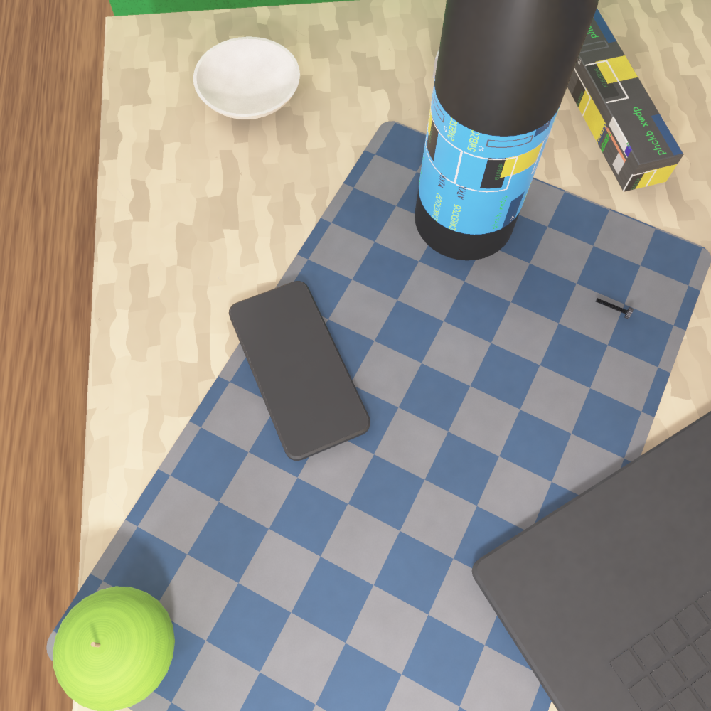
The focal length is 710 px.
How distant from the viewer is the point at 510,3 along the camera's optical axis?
392 mm

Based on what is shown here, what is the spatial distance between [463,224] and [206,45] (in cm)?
34.6

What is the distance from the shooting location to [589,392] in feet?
1.85

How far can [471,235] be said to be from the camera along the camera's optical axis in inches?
22.79

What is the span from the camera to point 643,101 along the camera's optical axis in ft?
2.10

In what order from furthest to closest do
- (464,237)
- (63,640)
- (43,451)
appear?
(43,451), (464,237), (63,640)

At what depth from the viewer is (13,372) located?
54.84 inches

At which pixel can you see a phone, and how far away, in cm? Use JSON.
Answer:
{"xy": [298, 370], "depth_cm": 56.0}

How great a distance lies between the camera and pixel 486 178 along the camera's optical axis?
20.14 inches

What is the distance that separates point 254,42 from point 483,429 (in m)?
0.43

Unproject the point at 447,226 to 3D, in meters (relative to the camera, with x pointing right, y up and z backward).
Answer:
(0.075, 0.105, -0.577)

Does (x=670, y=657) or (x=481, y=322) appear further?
(x=481, y=322)

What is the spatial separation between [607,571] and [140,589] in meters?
0.33

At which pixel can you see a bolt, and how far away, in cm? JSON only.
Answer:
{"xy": [616, 308], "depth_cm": 59.0}

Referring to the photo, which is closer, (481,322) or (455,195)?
(455,195)

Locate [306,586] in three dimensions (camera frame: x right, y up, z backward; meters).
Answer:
(-0.035, -0.163, -0.502)

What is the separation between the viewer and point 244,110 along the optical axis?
0.67 metres

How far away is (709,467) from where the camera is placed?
0.53 meters

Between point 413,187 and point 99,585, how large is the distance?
41.6 cm
